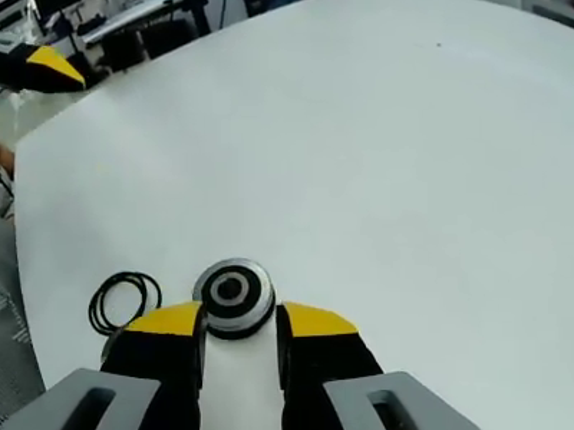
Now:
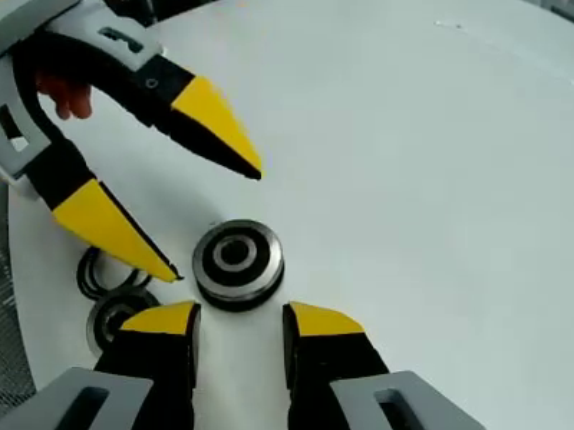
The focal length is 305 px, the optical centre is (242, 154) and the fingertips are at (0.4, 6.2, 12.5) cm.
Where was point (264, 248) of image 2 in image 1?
[256, 284]
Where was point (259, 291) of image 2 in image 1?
[252, 322]
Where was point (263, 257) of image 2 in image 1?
[255, 292]
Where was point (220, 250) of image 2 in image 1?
[216, 286]
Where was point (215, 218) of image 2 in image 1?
[211, 257]
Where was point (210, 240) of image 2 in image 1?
[207, 278]
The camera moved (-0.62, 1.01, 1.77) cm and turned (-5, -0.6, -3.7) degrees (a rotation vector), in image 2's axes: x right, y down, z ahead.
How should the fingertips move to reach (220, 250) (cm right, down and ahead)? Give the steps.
Match in image 1: (216, 286)
Lens distortion: small
Corrected for the turn = (216, 286) rotated by (5, 0.6, 3.7) degrees = (213, 254)
Shift in x = 213 - 220 = -7 px, too small to triangulate
Depth by eye: about 13.5 cm
Right of the camera: about -1.0 cm
Down from the camera: about 4.4 cm
From the fingertips = (right, down, depth) - fingertips = (-1.0, 4.4, 13.5) - (0.4, 6.2, 12.5) = (-1.4, -1.8, 1.0) cm
If I closed now, would that point be between the fingertips? maybe
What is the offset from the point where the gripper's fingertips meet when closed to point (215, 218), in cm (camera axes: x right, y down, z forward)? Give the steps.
Match in image 1: (211, 257)
Lens distortion: small
Corrected for the turn = (211, 257) rotated by (5, 0.6, 3.7) degrees = (209, 226)
Shift in y = 226 - 218 = 8 px, too small to triangulate
Depth by eye: about 17.6 cm
Right of the camera = (x - centre x) * depth / focal length = (215 - 242) * 17.6 / 305 = -1.6 cm
Down from the camera = (y - centre y) * depth / focal length = (218 - 154) * 17.6 / 305 = 3.7 cm
From the fingertips = (right, down, depth) - fingertips = (-1.6, 3.7, 17.6) - (0.4, 6.2, 12.5) = (-2.0, -2.5, 5.1) cm
If I closed now, would that point be between the fingertips? no
